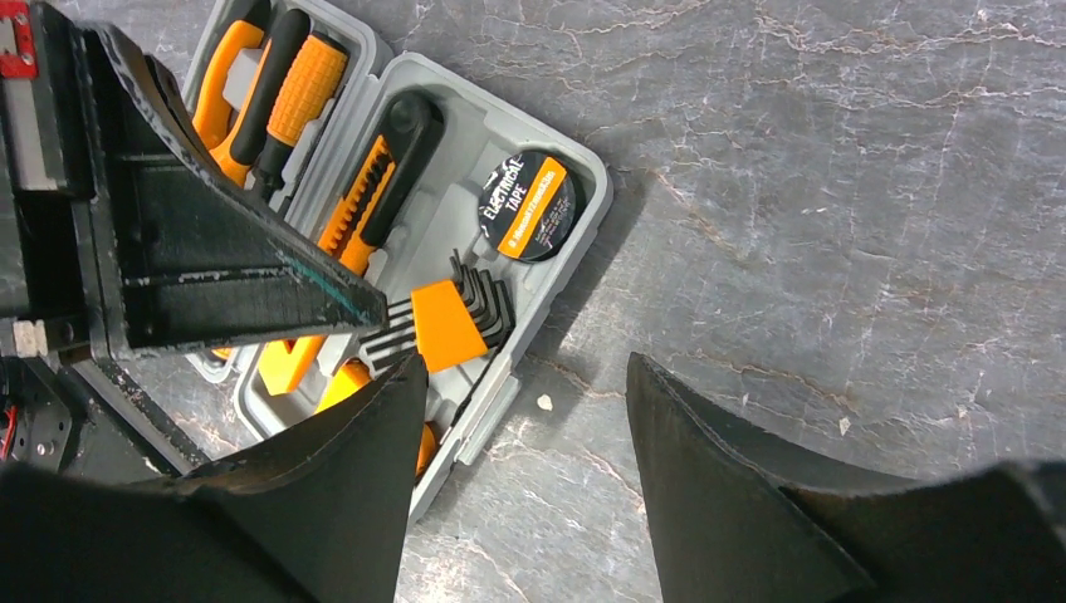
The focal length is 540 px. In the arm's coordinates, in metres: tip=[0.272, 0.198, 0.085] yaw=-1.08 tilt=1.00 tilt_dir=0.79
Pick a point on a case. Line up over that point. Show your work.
Case: at (490, 131)
Spot straight below the gripper: (608, 354)
Error right in the picture ≈ -0.048 m
Error up in the picture ≈ 0.096 m
Picture right, in the arm's axes = (cos(yaw), sin(yaw)) = (cos(-1.08), sin(-1.08)) = (0.471, -0.882)
Picture up, in the arm's axes = (-sin(yaw), cos(yaw)) = (0.882, 0.471)
Move = error right × picture right + error up × picture up = -0.048 × (0.471, -0.882) + 0.096 × (0.882, 0.471) = (0.062, 0.088) m
New position = tip + move = (0.272, 0.198) + (0.062, 0.088) = (0.334, 0.286) m
Length of the move = √(0.062² + 0.088²) = 0.108 m
Lined up to begin with (within 0.02 m)? 0.108 ≥ 0.02, so no
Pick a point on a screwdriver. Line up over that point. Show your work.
Screwdriver: at (316, 72)
Spot straight below the gripper: (608, 354)
Error right in the picture ≈ -0.136 m
Error up in the picture ≈ 0.134 m
Picture right, in the arm's axes = (cos(yaw), sin(yaw)) = (cos(-1.08), sin(-1.08)) = (0.471, -0.882)
Picture up, in the arm's axes = (-sin(yaw), cos(yaw)) = (0.882, 0.471)
Move = error right × picture right + error up × picture up = -0.136 × (0.471, -0.882) + 0.134 × (0.882, 0.471) = (0.054, 0.183) m
New position = tip + move = (0.272, 0.198) + (0.054, 0.183) = (0.326, 0.381) m
Length of the move = √(0.054² + 0.183²) = 0.191 m
Lined up to begin with (within 0.02 m)? 0.191 ≥ 0.02, so no
